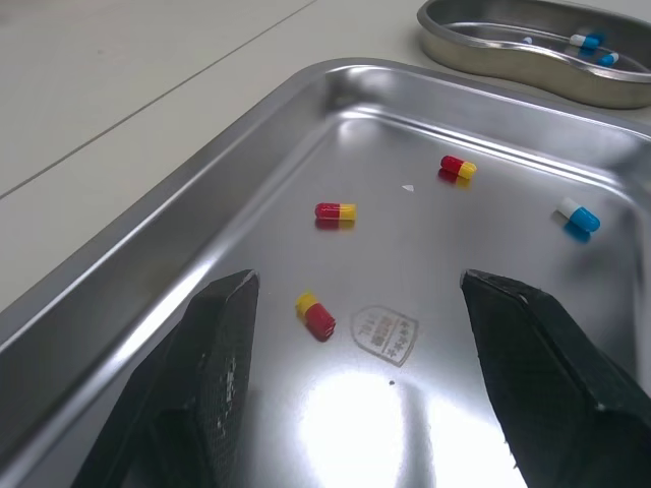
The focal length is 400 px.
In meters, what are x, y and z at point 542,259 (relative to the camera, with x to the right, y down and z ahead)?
(0.087, 0.006, 0.164)

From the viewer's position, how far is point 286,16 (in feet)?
1.097

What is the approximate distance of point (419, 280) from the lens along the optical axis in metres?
0.154

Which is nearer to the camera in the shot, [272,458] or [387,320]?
[272,458]

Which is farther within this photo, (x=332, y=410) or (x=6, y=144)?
(x=6, y=144)

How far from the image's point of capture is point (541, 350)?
68mm

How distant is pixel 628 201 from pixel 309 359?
165 mm

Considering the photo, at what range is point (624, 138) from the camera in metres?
0.191

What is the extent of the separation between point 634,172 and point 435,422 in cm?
15.8

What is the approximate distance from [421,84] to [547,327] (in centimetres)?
18.6

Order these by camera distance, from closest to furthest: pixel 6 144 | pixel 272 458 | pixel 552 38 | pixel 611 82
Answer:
pixel 272 458 → pixel 6 144 → pixel 611 82 → pixel 552 38

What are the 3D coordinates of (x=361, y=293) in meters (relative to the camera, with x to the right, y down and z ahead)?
(0.012, 0.018, 0.149)

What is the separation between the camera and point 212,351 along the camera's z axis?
0.066 metres

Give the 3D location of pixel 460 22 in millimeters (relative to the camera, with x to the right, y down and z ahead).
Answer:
(106, -180, 324)

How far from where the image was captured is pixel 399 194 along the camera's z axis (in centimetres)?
18.8

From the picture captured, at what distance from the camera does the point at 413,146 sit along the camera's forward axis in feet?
0.704

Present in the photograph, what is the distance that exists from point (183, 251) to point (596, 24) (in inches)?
13.41

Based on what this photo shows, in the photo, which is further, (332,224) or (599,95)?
(599,95)

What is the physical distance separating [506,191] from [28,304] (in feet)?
0.633

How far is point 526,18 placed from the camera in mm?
319

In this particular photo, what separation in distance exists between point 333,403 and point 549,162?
16.8cm

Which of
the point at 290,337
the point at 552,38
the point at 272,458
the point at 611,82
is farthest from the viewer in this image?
the point at 552,38

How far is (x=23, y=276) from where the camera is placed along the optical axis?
0.464 feet
